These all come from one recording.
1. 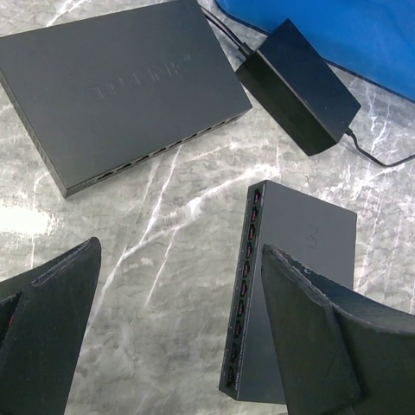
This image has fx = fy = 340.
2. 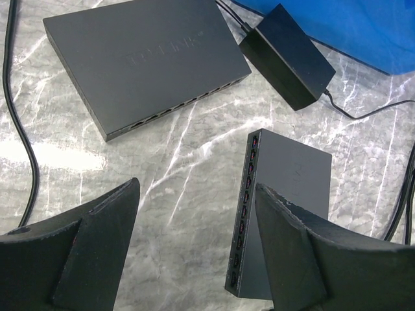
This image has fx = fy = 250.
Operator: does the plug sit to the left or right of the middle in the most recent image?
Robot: Right
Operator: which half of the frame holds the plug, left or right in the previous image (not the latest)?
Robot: Right
